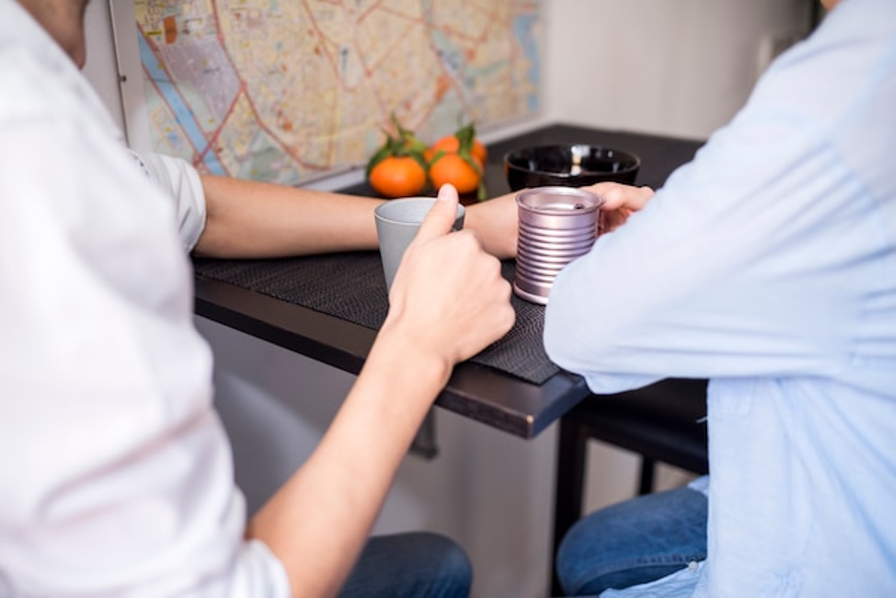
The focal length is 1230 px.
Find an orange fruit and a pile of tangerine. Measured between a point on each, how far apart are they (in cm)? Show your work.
Orange fruit: at (398, 176), depth ≈ 134.9 cm
Pile of tangerine: at (428, 163), depth ≈ 138.0 cm
Difference across the image ≈ 3.7 cm
Depth difference = 138.0 - 134.9 = 3.1 cm
Straight-line distance = √(difference across the image² + depth difference²) = √(3.7² + 3.1²) = 4.8 cm
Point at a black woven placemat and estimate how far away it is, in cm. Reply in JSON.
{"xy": [371, 301], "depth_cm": 112.8}
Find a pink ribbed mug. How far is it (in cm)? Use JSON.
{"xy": [551, 236], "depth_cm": 106.4}
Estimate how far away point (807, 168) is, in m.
0.869
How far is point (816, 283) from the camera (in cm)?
90.4
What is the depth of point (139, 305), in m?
0.825
